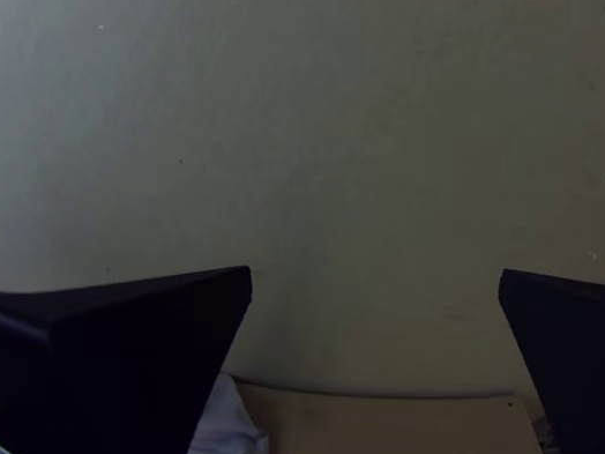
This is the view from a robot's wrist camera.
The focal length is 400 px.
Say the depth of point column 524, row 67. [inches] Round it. 15 inches.
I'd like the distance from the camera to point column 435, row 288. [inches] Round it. 19 inches.
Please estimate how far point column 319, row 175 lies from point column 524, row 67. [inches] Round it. 11 inches.
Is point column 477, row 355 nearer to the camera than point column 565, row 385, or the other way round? Point column 565, row 385.
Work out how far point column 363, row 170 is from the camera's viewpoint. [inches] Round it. 18 inches.
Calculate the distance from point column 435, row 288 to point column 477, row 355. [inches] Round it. 5 inches.
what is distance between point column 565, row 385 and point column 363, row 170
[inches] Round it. 16 inches.
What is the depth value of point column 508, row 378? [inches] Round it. 20 inches.
